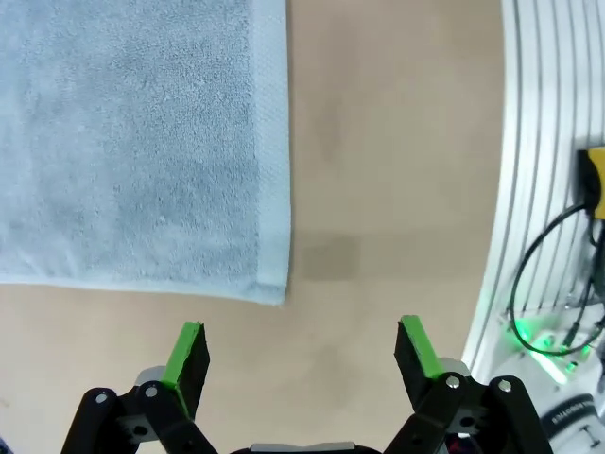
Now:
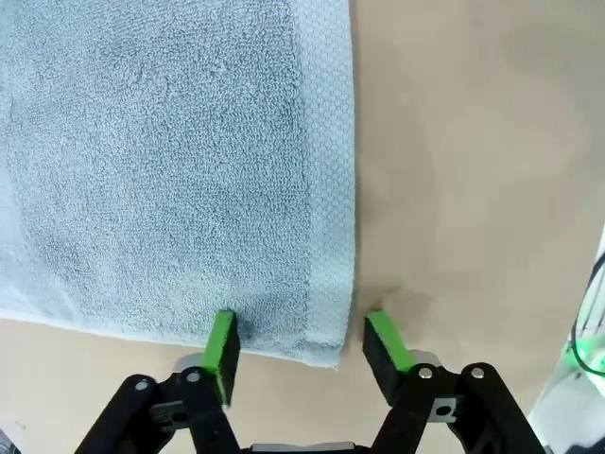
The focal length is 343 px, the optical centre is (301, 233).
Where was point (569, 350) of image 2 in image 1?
[510, 330]
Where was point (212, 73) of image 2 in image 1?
[194, 84]
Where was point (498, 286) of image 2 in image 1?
[404, 240]
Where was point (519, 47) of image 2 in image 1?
[411, 63]
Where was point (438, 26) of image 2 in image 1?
[348, 52]
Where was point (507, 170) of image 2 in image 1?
[401, 151]
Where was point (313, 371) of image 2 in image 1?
[263, 310]
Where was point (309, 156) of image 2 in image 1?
[258, 142]
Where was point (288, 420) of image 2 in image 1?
[246, 360]
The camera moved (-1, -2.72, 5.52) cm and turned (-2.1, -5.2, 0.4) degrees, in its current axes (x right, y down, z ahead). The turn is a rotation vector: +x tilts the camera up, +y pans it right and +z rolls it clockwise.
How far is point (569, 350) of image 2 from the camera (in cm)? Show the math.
Match in image 1: (510, 330)
Lens distortion: too large to triangulate
Depth by eye ≈ 30.1 cm
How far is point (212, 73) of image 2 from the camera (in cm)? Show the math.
Match in image 1: (194, 84)
Lens distortion: too large to triangulate
Depth by eye ≈ 11.2 cm
